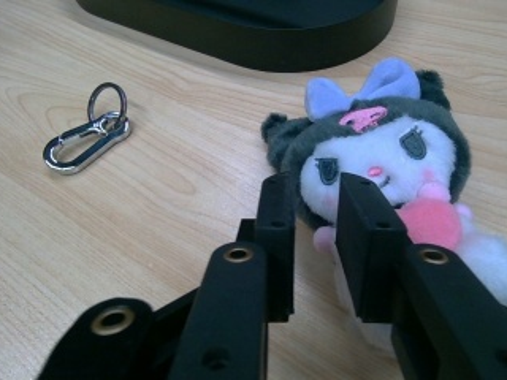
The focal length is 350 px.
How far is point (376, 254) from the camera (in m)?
0.074
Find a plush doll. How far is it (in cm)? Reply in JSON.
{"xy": [381, 133], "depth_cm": 12.4}
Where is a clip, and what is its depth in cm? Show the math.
Pixel: (110, 125)
Endpoints: (54, 169), (126, 97)
Span in pixels = sqrt((126 - 54)**2 + (169 - 97)**2) = 102 px
Real span ~ 5.4 cm
Depth = focal length * real span / span in pixels = 350 * 5.4 / 102 = 18.5 cm
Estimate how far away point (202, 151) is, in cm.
18.9
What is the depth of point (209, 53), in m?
0.236
